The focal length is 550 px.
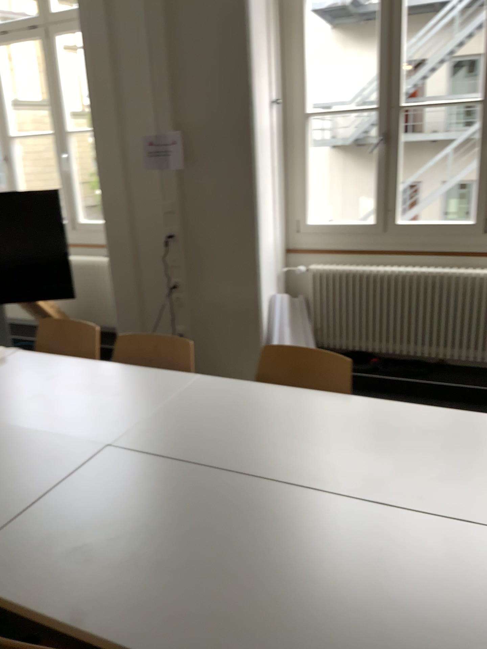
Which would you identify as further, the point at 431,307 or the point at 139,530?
the point at 431,307

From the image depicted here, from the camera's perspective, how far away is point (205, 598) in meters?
1.11

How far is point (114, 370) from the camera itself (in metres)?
2.35

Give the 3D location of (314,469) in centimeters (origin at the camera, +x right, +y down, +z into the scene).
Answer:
(20, 43, 154)

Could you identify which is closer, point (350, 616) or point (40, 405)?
point (350, 616)

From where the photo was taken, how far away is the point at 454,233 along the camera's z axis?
3.58 metres

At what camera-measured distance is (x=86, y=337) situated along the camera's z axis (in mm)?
2713

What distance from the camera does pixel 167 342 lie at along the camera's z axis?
2510 millimetres

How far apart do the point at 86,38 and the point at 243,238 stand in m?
1.65

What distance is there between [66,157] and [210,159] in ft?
5.38

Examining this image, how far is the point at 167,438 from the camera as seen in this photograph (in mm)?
1752

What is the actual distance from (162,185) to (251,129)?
0.69 metres

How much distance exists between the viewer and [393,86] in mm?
3424

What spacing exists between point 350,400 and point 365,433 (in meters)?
0.24

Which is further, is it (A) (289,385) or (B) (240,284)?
(B) (240,284)

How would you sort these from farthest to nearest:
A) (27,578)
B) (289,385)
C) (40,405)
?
(289,385)
(40,405)
(27,578)

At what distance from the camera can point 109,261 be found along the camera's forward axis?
13.0 feet

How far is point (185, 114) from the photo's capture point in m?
3.45

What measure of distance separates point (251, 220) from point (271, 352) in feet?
4.69

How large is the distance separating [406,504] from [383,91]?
2.86 m

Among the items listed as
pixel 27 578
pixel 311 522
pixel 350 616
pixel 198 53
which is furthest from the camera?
pixel 198 53

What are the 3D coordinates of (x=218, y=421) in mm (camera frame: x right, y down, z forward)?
(-82, 352, 1854)

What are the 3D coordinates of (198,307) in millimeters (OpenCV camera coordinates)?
(-311, -74, 3812)
